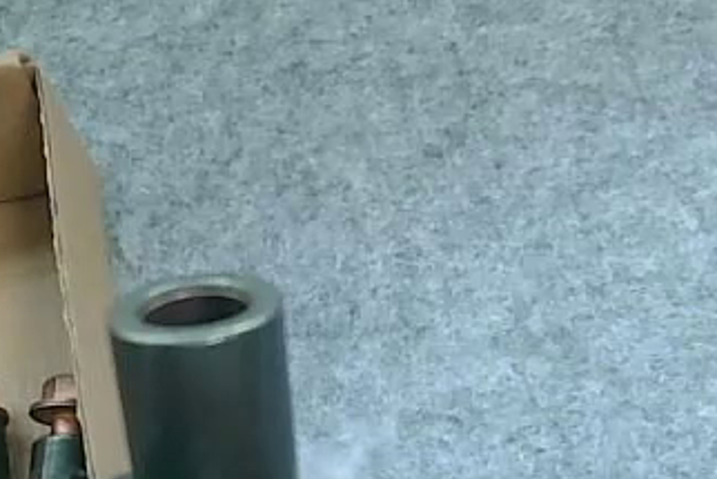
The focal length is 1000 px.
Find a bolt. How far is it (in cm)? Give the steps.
Position in the image: (56, 408)
Opposite edges: (54, 375), (54, 433)
Apparent span = 433 - 375 = 58 px
Real span ≈ 1.3 cm
Depth = focal length * real span / apparent span = 1000 * 1.3 / 58 = 22.4 cm
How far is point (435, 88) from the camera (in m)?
0.274
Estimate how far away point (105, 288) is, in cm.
24.7
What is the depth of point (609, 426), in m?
0.230
